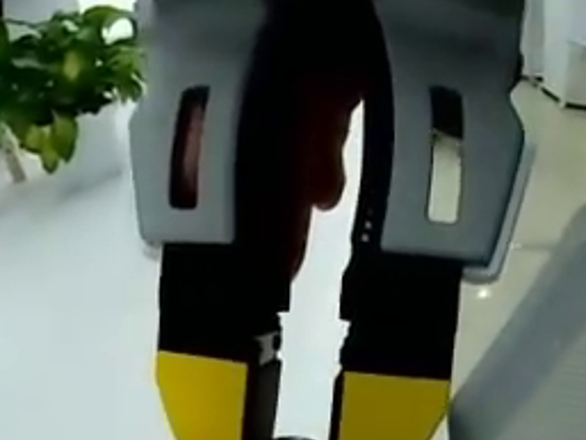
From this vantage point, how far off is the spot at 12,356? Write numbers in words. Thirty-nine centimetres.
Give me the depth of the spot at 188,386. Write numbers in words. Nine centimetres.
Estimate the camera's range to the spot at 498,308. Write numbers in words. One hundred sixty-eight centimetres.
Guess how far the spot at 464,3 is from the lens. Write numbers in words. Nine centimetres.
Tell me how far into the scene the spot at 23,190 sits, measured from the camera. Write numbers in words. Eighty-five centimetres.
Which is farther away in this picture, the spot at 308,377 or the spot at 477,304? The spot at 477,304.
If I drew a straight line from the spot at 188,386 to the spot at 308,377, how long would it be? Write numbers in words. Twenty-six centimetres.
